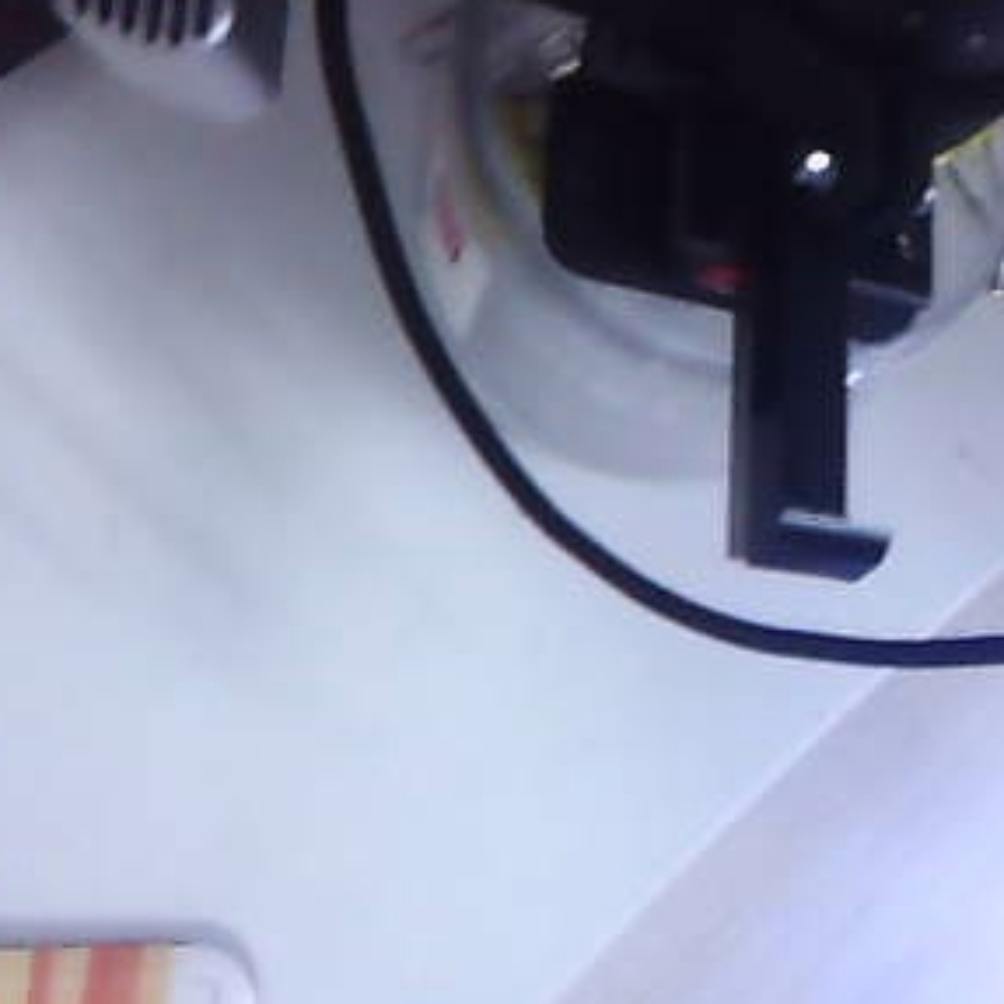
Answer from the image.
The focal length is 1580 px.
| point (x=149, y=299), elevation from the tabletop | 0 mm |
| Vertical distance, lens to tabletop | 291 mm |
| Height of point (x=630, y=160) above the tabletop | 101 mm |
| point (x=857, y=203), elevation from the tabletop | 112 mm |
